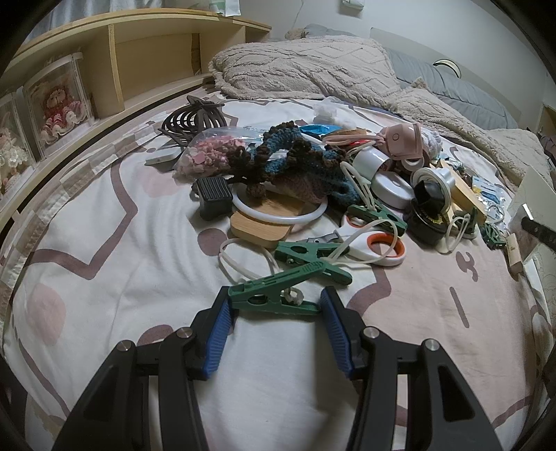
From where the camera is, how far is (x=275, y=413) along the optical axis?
77 millimetres

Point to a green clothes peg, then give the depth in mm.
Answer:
(278, 281), 105 mm

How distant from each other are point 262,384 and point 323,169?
14.8 centimetres

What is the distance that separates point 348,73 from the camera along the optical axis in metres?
0.477

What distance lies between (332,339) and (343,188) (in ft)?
0.381

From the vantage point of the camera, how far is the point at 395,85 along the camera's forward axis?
1.742ft

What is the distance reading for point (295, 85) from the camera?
1.395ft

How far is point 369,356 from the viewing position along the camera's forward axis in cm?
6.6

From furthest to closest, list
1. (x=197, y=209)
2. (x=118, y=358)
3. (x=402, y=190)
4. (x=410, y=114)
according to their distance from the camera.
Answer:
(x=410, y=114) → (x=402, y=190) → (x=197, y=209) → (x=118, y=358)

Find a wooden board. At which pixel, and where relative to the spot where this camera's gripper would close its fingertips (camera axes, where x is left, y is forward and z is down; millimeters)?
[264,226], offset (8, 16, -43)

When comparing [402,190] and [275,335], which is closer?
[275,335]

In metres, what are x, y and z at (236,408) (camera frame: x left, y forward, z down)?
(0.019, 0.076, 0.081)

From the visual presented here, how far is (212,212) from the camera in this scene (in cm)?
15.2

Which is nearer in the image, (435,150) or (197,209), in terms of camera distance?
(197,209)

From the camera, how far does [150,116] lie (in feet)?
1.203

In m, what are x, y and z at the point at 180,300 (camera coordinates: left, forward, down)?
(0.056, 0.113, 0.037)

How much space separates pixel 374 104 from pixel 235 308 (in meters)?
0.677

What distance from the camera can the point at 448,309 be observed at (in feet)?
0.382

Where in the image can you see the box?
[532,194]

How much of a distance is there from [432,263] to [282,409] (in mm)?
161
